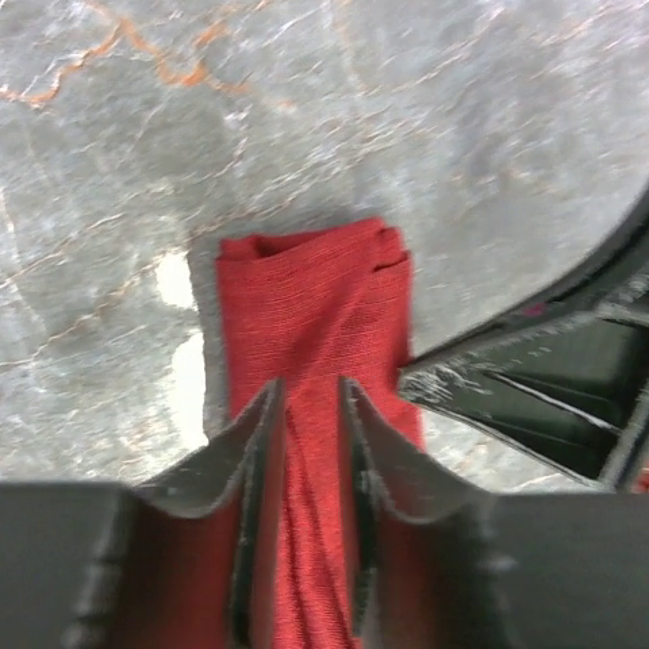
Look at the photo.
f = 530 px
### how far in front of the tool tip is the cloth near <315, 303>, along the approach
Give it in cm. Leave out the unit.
5.1

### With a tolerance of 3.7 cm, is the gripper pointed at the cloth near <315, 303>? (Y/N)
Y

